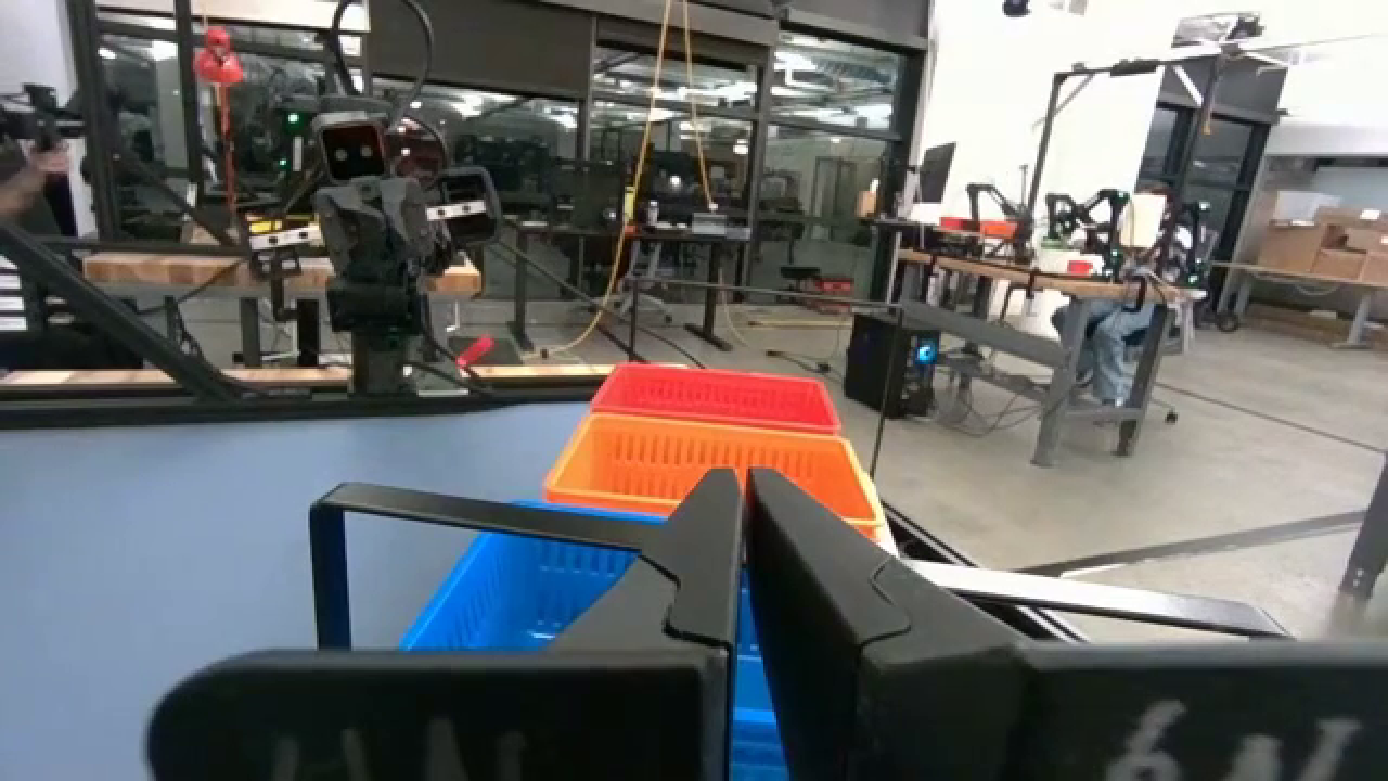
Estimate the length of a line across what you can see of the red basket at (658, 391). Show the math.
Real size: about 14.5 cm
Edge pixels: (603, 385), (834, 408)
Apparent size = sqrt((834 - 603)^2 + (408 - 385)^2) = 232 px
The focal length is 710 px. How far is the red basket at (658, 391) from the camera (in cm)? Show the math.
Depth = focal length * real size / apparent size = 710 * 14.5 / 232 = 44.4 cm
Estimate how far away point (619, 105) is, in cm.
422.5
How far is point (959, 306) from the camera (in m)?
3.732
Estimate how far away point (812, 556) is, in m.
0.075
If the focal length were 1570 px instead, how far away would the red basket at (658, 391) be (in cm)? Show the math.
Depth = focal length * real size / apparent size = 1570 * 14.5 / 232 = 98.1 cm
